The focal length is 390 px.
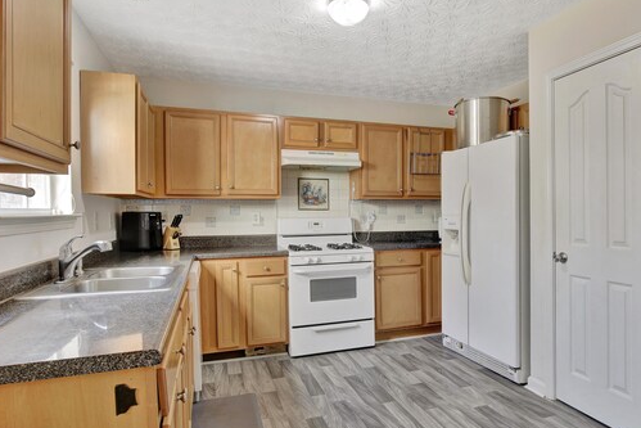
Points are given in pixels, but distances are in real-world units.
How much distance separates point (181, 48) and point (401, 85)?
1.93 metres

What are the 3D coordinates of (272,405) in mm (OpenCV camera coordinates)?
(-289, 1204, 2531)

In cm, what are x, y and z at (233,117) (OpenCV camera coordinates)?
(-76, -86, 355)

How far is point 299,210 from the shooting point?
3.97 m

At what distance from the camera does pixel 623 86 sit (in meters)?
1.88

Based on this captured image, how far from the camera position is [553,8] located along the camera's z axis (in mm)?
2193

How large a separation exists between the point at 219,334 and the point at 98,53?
7.49 ft

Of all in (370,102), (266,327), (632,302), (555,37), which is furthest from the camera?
(370,102)

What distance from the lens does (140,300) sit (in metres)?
1.55

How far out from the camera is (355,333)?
3445 millimetres

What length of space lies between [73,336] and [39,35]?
0.86 meters

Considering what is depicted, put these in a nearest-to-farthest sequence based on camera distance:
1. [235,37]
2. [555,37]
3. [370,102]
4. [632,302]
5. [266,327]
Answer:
1. [632,302]
2. [555,37]
3. [235,37]
4. [266,327]
5. [370,102]

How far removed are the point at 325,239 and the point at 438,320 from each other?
4.51 feet

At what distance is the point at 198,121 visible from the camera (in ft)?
11.4

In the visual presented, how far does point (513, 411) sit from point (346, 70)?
9.09ft

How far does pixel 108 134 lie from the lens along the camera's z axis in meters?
2.53

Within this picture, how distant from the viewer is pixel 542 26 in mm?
2391

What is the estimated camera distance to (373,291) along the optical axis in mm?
3501

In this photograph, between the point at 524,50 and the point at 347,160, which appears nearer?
the point at 524,50

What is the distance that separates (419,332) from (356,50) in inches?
105

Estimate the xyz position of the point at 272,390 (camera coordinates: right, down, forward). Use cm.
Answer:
(-32, 121, 276)

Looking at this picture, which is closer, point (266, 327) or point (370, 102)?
point (266, 327)

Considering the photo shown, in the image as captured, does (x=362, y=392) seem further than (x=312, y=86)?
No
